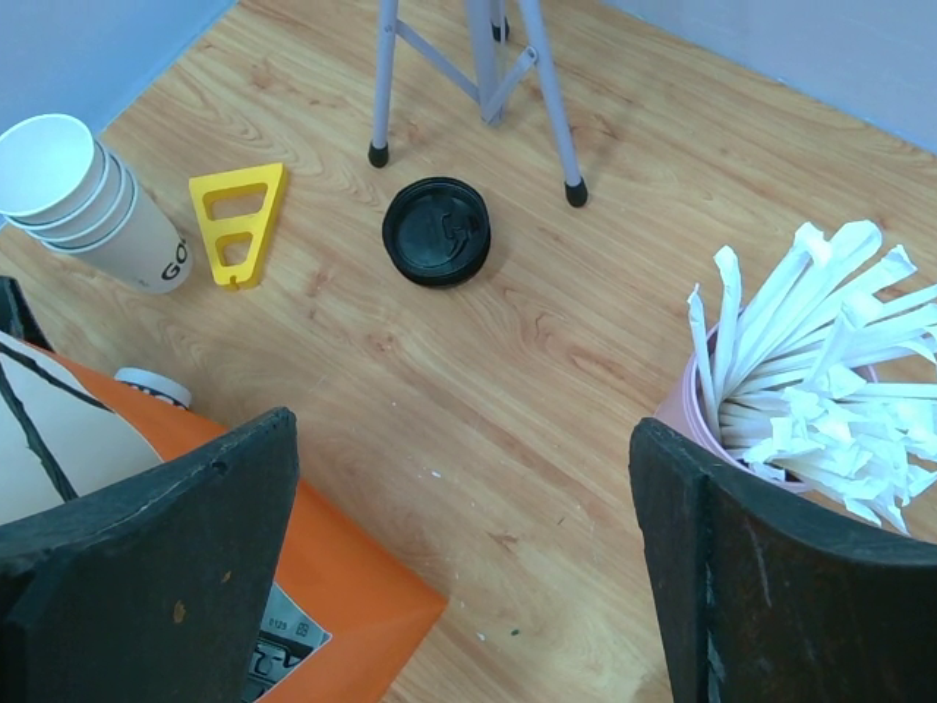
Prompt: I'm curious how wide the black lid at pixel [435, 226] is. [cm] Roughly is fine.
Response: 9 cm

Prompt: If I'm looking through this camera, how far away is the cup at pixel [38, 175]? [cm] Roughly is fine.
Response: 45 cm

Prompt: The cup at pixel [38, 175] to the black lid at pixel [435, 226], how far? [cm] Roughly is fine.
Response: 30 cm

